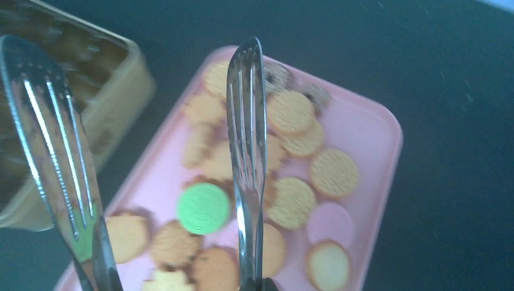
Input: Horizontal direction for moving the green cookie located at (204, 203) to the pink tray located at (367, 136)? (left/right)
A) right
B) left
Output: A) right
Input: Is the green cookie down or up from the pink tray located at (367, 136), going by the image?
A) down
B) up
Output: A) down
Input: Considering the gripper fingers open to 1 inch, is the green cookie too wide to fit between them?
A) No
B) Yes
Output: B) Yes
